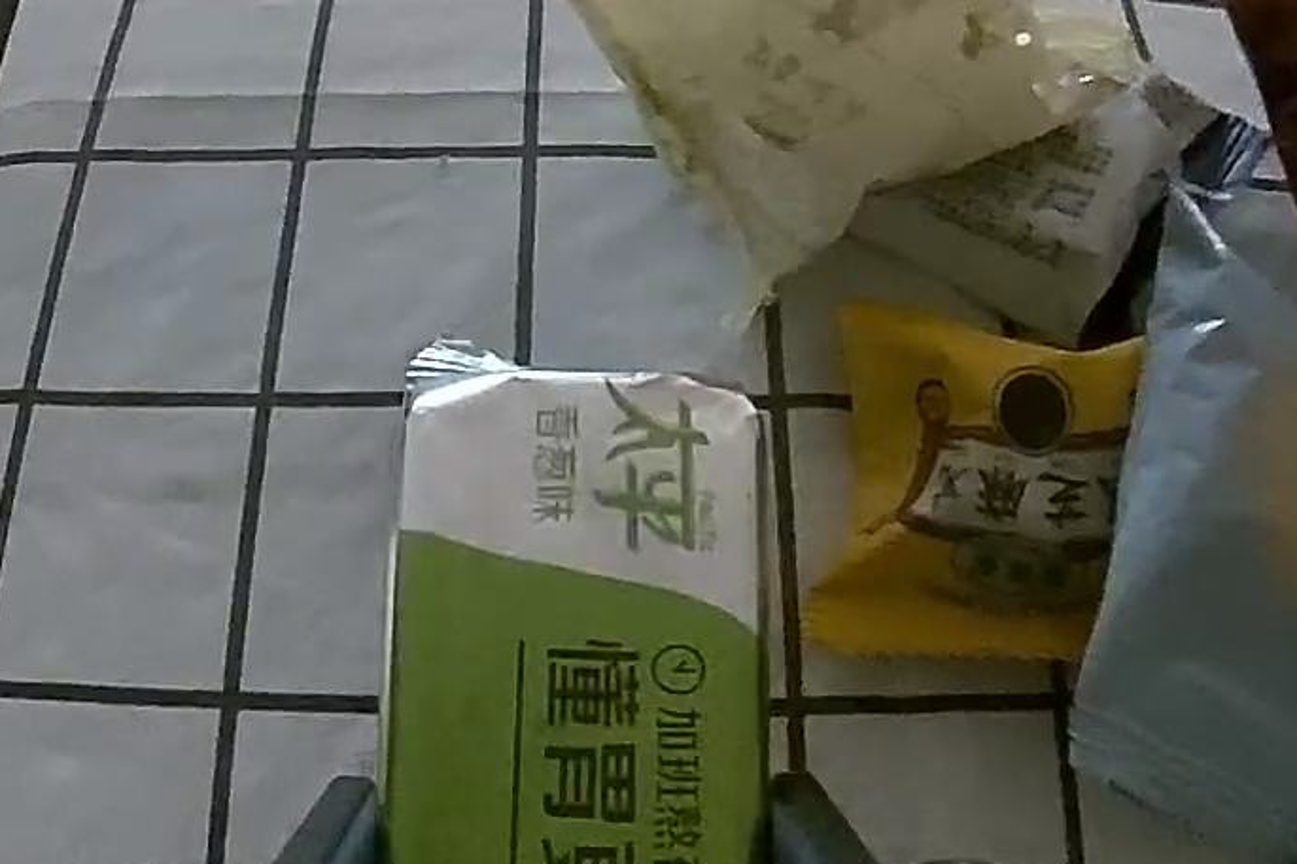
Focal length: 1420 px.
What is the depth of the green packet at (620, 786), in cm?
14.2
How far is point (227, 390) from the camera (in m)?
0.21
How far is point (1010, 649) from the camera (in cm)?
18.6
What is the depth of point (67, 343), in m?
0.22
